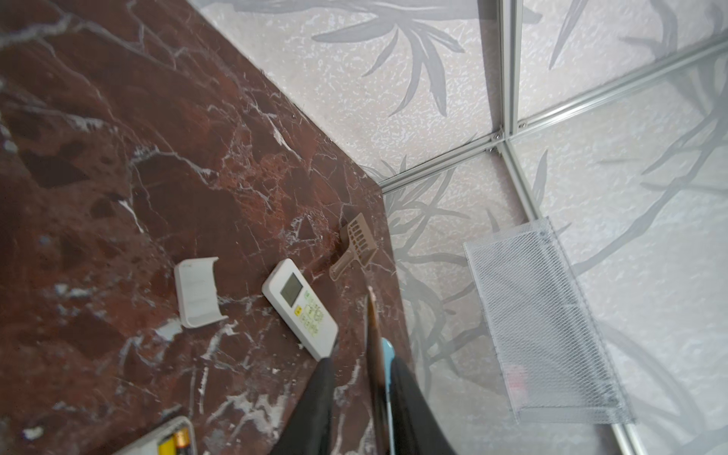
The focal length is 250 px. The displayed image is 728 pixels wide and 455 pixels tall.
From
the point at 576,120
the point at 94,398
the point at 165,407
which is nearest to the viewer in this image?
the point at 94,398

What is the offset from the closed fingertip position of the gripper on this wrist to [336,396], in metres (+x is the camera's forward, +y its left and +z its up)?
(0.266, 0.035, -0.173)

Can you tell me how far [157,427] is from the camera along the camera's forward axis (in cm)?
18.4

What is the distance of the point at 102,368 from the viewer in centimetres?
16.9

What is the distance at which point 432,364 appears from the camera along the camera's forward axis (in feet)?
2.205

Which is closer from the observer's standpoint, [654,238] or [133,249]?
[133,249]

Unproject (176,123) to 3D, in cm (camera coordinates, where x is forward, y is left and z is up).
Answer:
(26.4, 19.3, 10.0)

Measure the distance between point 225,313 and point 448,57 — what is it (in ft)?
1.823

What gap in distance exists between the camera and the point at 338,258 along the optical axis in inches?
18.53

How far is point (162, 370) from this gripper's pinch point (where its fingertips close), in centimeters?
19.2

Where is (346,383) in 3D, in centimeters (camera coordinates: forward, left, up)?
(38.7, 2.5, -22.2)

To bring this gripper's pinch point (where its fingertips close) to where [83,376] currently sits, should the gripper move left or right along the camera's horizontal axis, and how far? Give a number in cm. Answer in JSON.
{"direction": "left", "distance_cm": 17.6}

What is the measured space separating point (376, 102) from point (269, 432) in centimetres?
56.4

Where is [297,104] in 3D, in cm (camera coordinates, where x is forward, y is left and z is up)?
(50.2, 12.9, 22.5)

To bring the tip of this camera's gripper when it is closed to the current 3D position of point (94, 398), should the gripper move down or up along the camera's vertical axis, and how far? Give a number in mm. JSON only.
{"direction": "down", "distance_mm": 51}

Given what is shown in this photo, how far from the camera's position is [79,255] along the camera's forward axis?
17.5 cm

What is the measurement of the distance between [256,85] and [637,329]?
32.77 inches

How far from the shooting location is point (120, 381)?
0.175 metres

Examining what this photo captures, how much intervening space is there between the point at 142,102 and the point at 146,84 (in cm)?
2.3

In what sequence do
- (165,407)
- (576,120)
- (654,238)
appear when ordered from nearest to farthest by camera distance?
(165,407) → (654,238) → (576,120)

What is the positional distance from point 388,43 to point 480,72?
22.2 cm

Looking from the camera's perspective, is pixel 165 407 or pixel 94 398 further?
pixel 165 407

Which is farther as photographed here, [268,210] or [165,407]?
[268,210]

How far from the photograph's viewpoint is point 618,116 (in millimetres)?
612

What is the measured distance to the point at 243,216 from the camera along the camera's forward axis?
306 mm

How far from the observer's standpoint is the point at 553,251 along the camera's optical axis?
0.551 meters

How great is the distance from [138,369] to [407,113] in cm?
61.5
